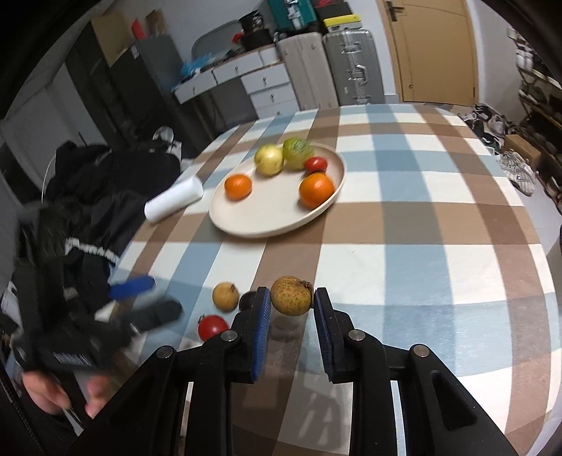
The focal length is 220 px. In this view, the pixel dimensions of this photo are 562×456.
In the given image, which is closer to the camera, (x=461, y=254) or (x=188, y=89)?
(x=461, y=254)

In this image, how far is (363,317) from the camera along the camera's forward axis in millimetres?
160

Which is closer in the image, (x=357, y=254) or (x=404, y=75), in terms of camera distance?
(x=357, y=254)

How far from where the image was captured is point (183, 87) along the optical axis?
4.789 ft

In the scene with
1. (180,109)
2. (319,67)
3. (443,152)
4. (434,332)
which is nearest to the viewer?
(434,332)

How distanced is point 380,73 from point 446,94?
116.1 centimetres

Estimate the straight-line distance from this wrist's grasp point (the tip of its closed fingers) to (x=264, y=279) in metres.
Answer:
0.09

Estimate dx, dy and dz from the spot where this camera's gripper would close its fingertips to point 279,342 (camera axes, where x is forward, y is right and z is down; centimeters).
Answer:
(3.7, -1.1, 4.7)

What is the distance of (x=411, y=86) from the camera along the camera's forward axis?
162.7cm

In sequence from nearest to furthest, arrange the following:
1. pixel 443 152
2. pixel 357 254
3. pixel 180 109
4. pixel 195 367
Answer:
pixel 195 367, pixel 357 254, pixel 443 152, pixel 180 109

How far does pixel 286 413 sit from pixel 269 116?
2.07 metres

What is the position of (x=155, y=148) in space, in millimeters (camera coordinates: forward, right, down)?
(699, -562, -388)

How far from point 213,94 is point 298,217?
255.3cm

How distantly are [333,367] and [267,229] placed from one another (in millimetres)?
180

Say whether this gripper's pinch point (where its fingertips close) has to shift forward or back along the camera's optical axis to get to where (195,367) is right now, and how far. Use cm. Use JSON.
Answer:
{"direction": "back", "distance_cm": 6.6}

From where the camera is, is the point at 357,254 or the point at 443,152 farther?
the point at 443,152

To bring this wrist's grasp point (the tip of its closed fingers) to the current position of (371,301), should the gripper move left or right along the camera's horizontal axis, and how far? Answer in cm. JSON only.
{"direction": "right", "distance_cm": 6.5}

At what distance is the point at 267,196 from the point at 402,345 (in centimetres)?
24.3

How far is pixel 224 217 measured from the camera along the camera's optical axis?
283mm

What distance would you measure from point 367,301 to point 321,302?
8.2cm

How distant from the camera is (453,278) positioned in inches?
5.90

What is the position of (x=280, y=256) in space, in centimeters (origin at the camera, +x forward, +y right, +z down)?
(22.5, -1.2, 1.4)

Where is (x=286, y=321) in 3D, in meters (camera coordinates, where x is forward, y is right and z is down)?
(0.178, -0.004, 0.067)

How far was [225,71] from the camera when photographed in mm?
1378

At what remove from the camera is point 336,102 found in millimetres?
1520

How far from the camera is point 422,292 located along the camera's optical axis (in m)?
0.15

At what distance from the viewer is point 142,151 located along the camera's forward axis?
2.065 ft
